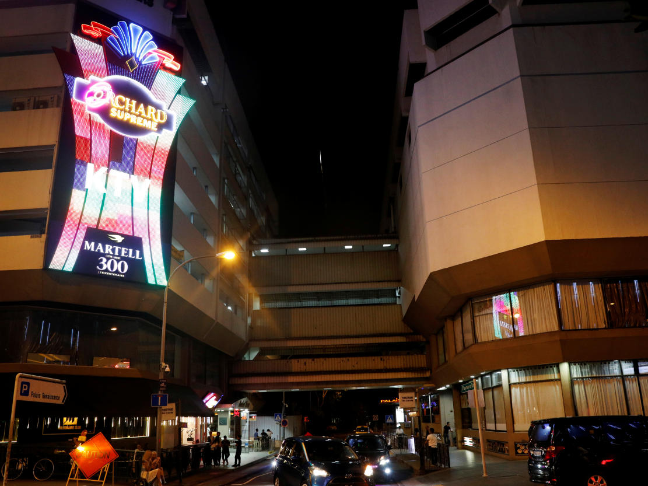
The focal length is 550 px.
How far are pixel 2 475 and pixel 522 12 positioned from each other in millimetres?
32117

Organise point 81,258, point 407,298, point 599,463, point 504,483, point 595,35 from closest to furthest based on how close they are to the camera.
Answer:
point 599,463 < point 504,483 < point 81,258 < point 595,35 < point 407,298

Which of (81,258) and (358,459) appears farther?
(81,258)

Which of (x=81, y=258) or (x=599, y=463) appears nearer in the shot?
(x=599, y=463)

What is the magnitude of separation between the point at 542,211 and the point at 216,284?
2112cm

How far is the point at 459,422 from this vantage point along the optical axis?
39686mm

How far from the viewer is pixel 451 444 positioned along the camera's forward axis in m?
41.2

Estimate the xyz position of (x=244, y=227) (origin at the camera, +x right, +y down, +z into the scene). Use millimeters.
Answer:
(-7241, -1378, 49558)

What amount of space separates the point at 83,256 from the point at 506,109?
20931mm

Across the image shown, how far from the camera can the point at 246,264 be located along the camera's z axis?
164 ft

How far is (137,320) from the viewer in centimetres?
2681

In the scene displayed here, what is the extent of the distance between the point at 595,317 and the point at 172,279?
20.4 meters

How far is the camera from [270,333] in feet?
163

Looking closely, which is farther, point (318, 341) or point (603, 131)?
point (318, 341)

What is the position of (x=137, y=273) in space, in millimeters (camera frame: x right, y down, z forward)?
(-8400, 1397, 24413)

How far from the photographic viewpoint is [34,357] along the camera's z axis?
22.6 m

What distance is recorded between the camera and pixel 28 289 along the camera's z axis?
2240cm

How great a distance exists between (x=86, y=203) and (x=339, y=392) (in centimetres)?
5944

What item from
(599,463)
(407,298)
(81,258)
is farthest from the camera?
(407,298)

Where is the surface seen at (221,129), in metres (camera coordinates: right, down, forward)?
(-7.72, -8.55, 41.04)

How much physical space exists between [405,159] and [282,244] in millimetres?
15501

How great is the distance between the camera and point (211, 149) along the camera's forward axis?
39376mm

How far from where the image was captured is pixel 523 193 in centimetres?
2559
